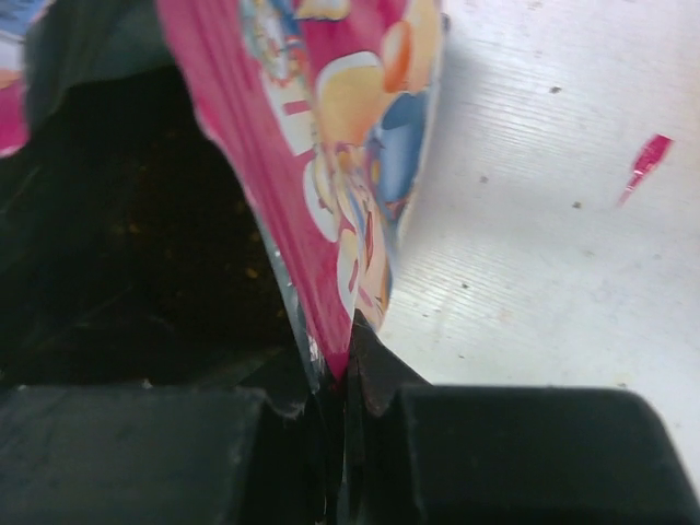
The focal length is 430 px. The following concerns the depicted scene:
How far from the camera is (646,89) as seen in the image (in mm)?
286

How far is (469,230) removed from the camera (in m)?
0.35

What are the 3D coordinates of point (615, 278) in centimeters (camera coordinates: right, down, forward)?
(19.7, 1.3, 31.4)

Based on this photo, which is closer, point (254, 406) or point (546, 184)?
point (254, 406)

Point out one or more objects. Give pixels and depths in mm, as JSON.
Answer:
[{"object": "pink scrap", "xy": [648, 162], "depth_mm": 293}]

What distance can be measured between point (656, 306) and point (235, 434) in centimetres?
36.0

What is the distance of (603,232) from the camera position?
0.31 meters

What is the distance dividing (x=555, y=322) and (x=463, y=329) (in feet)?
0.23

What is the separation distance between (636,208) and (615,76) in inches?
3.63

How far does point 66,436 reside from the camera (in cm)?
3.1

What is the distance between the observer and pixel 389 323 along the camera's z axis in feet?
1.27

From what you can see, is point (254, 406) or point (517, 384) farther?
point (517, 384)

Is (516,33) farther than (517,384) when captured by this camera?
No

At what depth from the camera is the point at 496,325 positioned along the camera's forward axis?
0.35 m

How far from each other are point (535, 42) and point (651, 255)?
0.17 metres

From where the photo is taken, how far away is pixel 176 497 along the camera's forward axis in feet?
0.09

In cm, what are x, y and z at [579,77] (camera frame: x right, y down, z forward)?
(16.2, -12.9, 29.8)

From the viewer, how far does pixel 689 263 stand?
11.66 inches
